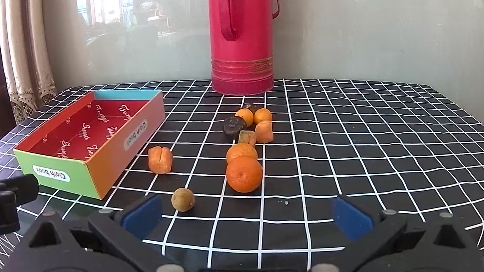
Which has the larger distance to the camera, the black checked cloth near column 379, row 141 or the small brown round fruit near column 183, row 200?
the black checked cloth
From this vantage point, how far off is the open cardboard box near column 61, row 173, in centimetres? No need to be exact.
26 centimetres
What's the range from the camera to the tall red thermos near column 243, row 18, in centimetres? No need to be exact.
49 centimetres
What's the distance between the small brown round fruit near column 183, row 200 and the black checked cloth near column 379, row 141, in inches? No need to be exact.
12 inches
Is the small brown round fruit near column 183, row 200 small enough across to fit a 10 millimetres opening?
no
